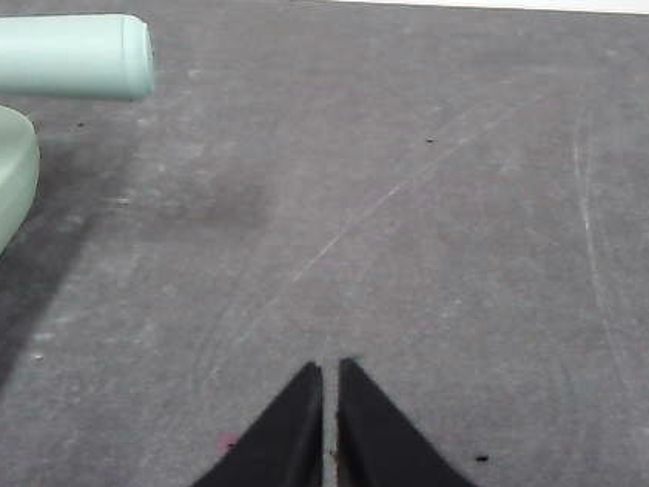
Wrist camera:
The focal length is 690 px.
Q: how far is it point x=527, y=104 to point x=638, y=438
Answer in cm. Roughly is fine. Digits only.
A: 30
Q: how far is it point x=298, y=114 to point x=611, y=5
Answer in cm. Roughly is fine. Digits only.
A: 39
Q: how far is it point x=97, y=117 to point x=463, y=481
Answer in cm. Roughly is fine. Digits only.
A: 42
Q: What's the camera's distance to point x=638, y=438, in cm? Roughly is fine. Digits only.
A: 26
